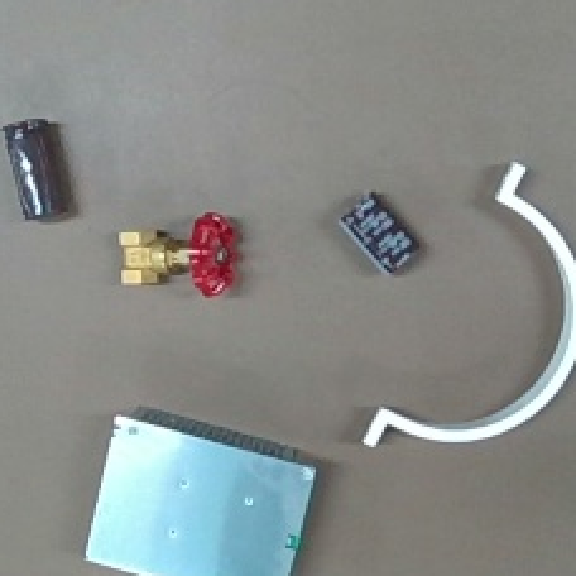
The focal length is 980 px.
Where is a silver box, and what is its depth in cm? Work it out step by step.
Location: (203, 504)
Edges: (103, 480), (300, 535)
Span in pixels = sqrt((300 - 103)^2 + (535 - 480)^2) = 205 px
Physical span: about 12.9 cm
Depth = focal length * physical span / span in pixels = 980 * 12.9 / 205 = 61.7 cm
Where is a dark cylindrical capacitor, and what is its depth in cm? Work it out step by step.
Location: (34, 150)
Edges: (26, 120), (49, 218)
Span in pixels = sqrt((49 - 26)^2 + (218 - 120)^2) = 101 px
Physical span: about 6.3 cm
Depth = focal length * physical span / span in pixels = 980 * 6.3 / 101 = 61.1 cm
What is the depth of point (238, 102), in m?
0.626
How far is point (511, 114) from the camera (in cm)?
61.2
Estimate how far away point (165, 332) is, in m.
0.645
